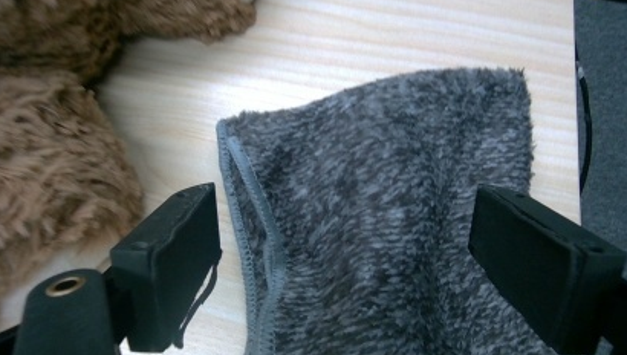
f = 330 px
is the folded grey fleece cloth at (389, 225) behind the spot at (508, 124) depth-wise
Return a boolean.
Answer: false
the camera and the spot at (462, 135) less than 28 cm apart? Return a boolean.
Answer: true
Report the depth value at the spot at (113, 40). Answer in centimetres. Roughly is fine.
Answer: 18
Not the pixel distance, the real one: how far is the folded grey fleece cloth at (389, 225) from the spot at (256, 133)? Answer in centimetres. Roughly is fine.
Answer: 8
